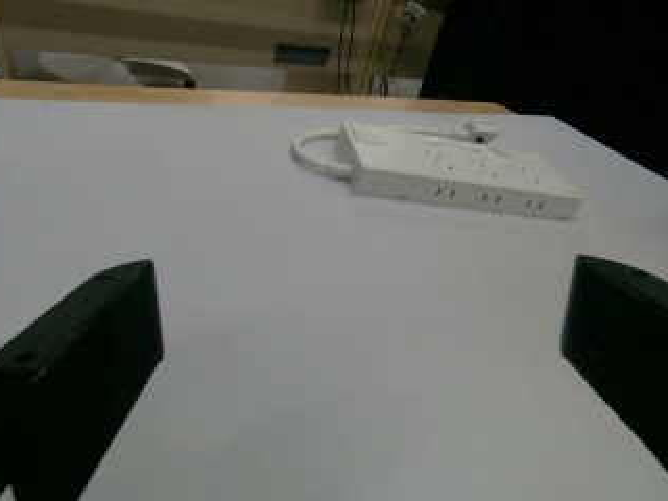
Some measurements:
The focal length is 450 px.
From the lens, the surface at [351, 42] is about 1581 millimeters away.
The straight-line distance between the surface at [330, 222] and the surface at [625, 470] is 214 millimeters.
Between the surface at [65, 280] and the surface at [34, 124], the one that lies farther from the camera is the surface at [34, 124].
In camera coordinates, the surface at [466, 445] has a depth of 206 millimeters.
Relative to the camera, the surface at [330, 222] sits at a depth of 323 millimeters.
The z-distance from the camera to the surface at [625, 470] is 218 millimeters.
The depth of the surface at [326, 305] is 255 millimeters.
